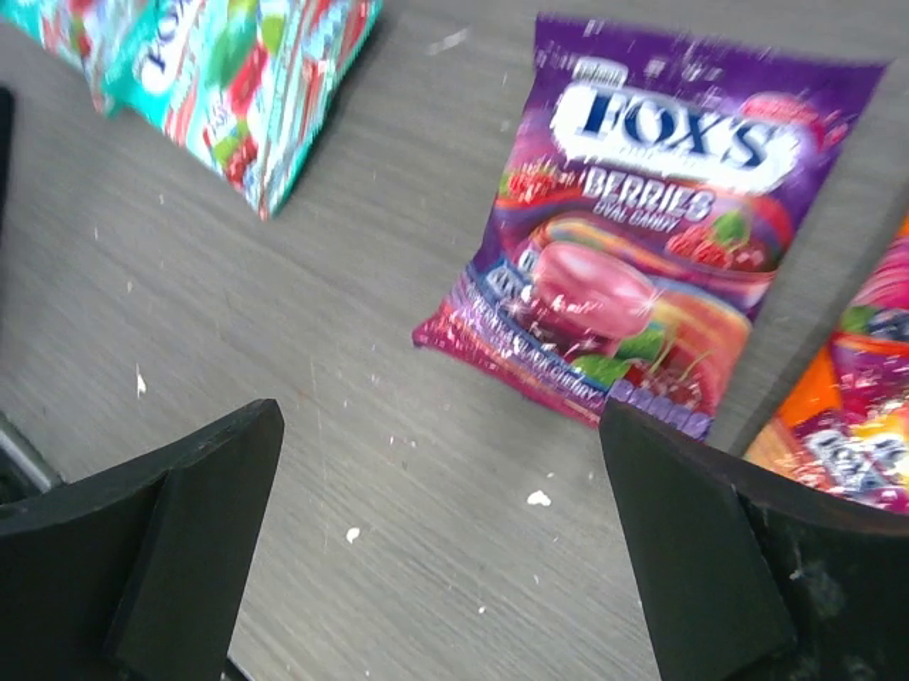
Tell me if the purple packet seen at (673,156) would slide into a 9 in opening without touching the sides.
yes
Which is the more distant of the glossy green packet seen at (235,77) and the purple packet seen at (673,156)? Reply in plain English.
Comparing the glossy green packet seen at (235,77) with the purple packet seen at (673,156), the object at greater depth is the glossy green packet.
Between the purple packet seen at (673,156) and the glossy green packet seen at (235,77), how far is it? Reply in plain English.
Between the glossy green packet seen at (235,77) and the purple packet seen at (673,156), the distance is 10.0 in.
